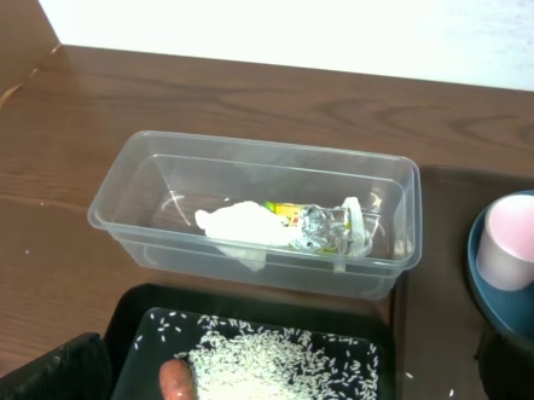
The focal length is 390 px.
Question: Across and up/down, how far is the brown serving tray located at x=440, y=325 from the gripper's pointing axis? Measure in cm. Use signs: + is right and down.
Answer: (15.3, 20.8)

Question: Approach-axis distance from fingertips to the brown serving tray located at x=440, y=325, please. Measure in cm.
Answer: 23.9

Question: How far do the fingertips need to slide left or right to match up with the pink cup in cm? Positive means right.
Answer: 22.3

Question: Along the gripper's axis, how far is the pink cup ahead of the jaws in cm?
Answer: 24.8

